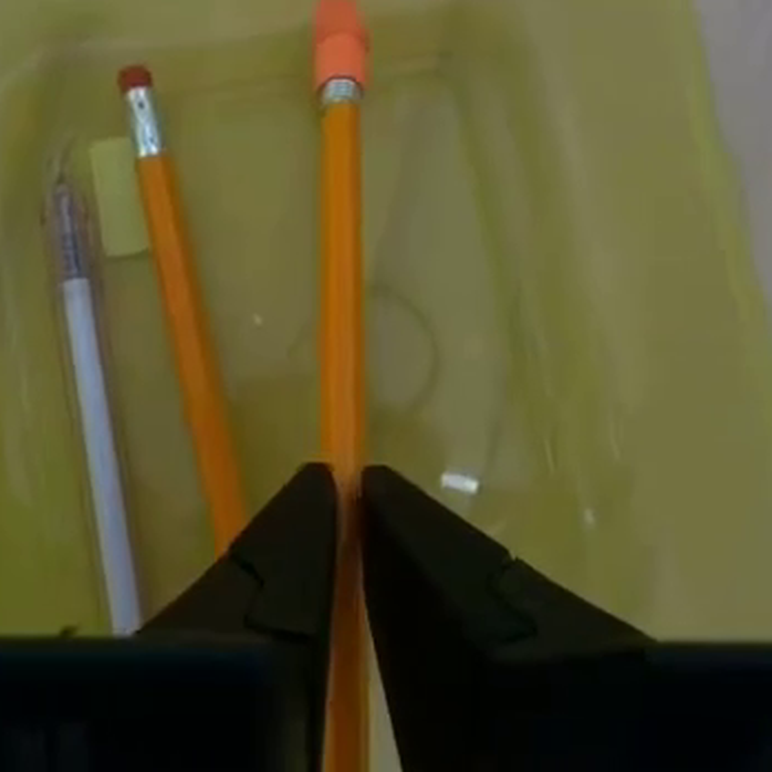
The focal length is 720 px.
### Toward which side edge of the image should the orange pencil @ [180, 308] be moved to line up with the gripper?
Right

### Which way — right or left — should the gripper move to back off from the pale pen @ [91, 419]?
Right

